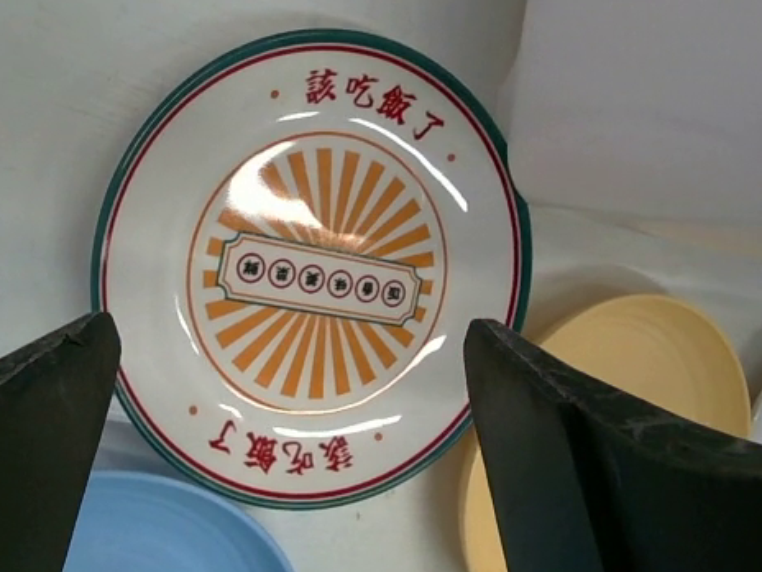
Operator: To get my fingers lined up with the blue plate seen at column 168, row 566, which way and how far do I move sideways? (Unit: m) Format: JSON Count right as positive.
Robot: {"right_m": -0.057}
